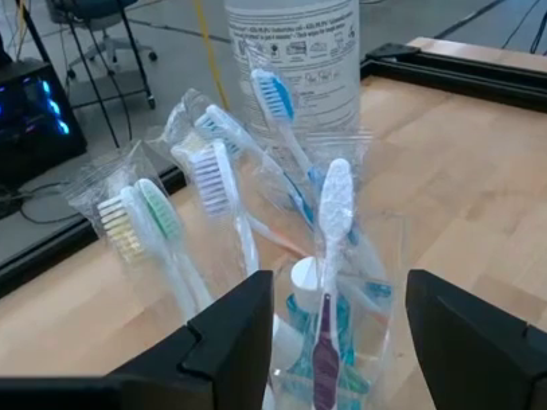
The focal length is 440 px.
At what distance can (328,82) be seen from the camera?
1.110 ft

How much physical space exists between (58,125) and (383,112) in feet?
7.21

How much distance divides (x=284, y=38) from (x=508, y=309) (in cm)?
25.0

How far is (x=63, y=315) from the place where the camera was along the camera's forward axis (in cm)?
35.1

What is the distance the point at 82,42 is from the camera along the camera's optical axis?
3.48m

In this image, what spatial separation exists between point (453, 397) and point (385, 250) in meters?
0.28

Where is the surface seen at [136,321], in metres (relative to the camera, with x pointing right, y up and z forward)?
(-0.104, -0.089, 0.335)

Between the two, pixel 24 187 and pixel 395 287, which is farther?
pixel 24 187

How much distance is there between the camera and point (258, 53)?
0.33 metres

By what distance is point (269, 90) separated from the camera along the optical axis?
0.23 meters

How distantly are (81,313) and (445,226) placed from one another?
1.012ft

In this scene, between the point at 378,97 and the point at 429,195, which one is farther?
the point at 378,97

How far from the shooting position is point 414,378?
26.6cm

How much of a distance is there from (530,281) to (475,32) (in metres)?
3.31

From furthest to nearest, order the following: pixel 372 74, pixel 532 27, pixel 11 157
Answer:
pixel 532 27
pixel 11 157
pixel 372 74

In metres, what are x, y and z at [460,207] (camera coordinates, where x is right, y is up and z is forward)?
(0.170, -0.002, 0.386)

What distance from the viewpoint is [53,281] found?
0.38 m

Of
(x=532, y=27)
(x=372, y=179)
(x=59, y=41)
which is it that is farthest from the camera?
(x=59, y=41)

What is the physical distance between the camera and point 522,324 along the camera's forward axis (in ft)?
0.24

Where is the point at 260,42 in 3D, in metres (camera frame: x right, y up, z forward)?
(-0.010, 0.120, 0.323)

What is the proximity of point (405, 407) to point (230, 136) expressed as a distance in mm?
187

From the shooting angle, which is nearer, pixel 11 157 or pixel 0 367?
pixel 0 367

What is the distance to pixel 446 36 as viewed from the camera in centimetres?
307.6
